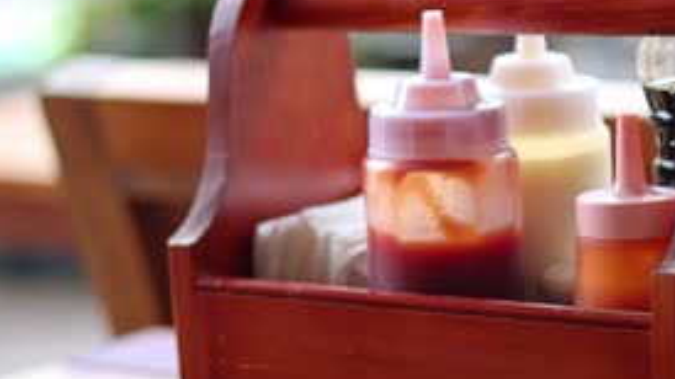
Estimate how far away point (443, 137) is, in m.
1.52
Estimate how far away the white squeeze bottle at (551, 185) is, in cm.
158.0
